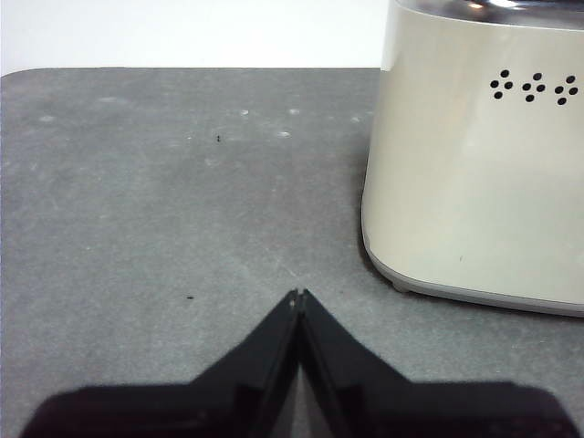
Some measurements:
Need depth of the point at (364, 102) from the camera. Give it in inches. Roughly is fine. Number only.
=> 22
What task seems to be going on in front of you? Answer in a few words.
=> Unclear; perhaps approaching an appliance
Give me the depth of the toaster @ (474, 156). Give it in inches. Roughly is fine. Number only.
=> 8
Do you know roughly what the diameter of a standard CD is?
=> A standard CD is about 12 centimetres in diameter.
Quick one: the point at (287, 303) or the point at (172, 110), which is farther out from the camera?
=> point at (172, 110)
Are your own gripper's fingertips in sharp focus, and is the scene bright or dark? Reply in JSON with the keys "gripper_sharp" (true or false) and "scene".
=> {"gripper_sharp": false, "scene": "bright"}
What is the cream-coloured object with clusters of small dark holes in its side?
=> It looks like a toaster, with a shiny metal top.
So how far away from us is the point at (265, 152) in this picture? Give it in inches. Roughly is fine. Number only.
=> 17
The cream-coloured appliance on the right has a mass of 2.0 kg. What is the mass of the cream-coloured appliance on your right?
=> Its mass is 2.0 kg.
